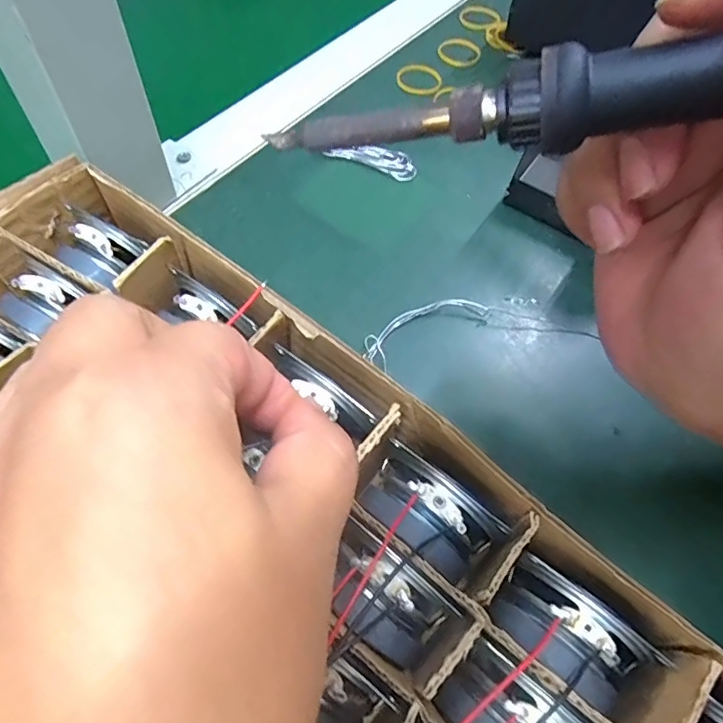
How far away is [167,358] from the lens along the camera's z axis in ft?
0.338

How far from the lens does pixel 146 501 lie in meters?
0.084

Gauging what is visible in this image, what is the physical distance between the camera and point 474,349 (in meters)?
0.272

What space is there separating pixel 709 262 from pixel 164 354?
0.402 feet

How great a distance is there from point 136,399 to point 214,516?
25mm

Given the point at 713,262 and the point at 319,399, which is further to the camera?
the point at 319,399

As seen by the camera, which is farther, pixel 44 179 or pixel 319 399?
pixel 44 179

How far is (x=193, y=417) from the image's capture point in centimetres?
9.5

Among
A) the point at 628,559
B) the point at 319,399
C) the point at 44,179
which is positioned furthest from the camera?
the point at 628,559

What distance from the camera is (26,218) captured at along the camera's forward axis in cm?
21.0

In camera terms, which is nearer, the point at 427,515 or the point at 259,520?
the point at 259,520

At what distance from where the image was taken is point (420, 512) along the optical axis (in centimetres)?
16.7

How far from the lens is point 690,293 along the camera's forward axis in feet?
0.408

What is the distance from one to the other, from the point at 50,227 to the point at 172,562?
19.3cm

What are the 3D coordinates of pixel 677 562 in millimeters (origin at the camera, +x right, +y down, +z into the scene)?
(141, 90, 229)

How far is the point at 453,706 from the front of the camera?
147mm

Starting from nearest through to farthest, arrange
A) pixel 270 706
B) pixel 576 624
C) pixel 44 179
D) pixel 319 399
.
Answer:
pixel 270 706, pixel 576 624, pixel 319 399, pixel 44 179

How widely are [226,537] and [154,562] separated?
0.013 meters

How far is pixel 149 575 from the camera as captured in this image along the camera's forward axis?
0.080 metres

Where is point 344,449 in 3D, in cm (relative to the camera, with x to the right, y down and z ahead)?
(-0.5, 2.4, 14.1)

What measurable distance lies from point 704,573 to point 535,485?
7.7 cm

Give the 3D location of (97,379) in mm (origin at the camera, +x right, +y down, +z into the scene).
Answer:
(-48, 3, 94)
